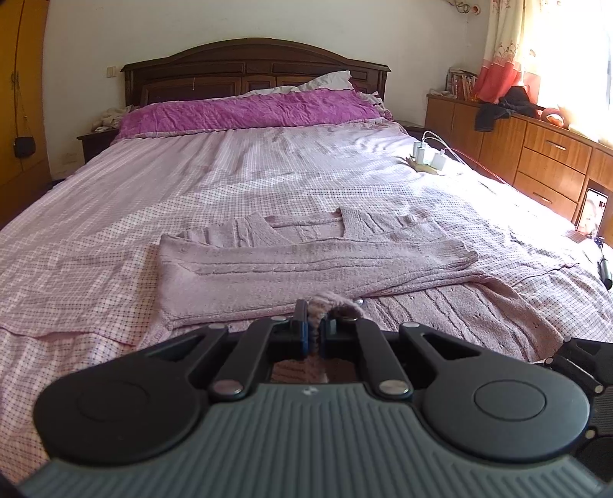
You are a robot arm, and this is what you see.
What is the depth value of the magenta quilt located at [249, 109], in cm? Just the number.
148.1
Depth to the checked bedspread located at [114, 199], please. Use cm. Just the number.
55.6
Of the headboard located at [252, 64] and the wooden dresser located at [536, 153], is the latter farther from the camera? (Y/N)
N
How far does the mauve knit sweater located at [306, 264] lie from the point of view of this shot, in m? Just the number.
0.362
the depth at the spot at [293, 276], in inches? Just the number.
13.5
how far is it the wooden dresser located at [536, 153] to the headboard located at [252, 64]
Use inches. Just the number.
81.2
